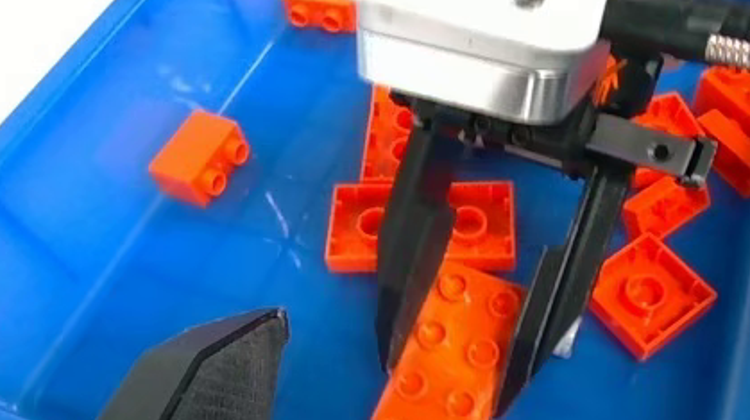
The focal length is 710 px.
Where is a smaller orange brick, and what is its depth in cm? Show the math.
Position in the image: (199, 158)
Edge pixels: (170, 196), (232, 122)
Apparent size = sqrt((232 - 170)^2 + (196 - 122)^2) = 97 px
Physical size ≈ 3.3 cm
Depth = focal length * physical size / apparent size = 710 * 3.3 / 97 = 24.2 cm
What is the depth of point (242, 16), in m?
0.264
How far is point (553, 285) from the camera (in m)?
0.182
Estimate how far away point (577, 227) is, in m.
0.180
